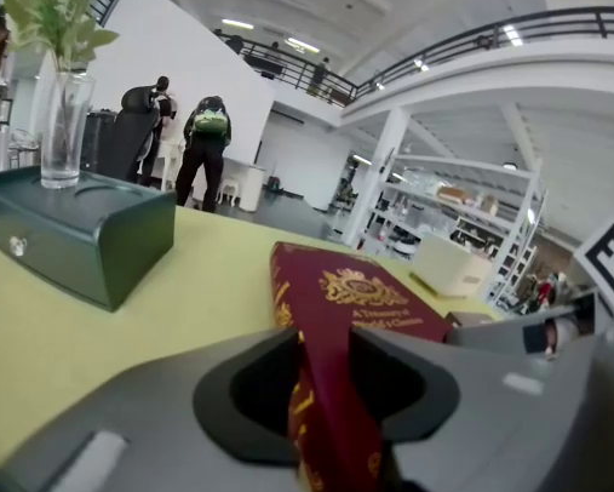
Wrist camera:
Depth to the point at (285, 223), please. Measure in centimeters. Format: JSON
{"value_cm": 294.6}
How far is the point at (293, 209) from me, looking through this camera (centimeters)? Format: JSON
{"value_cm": 415.7}
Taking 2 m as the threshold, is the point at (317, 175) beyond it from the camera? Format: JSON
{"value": true}
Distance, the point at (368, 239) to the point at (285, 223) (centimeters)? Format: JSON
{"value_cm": 134.3}
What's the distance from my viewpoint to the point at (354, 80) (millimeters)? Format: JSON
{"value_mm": 5573}
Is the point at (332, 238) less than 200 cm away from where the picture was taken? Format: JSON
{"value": false}
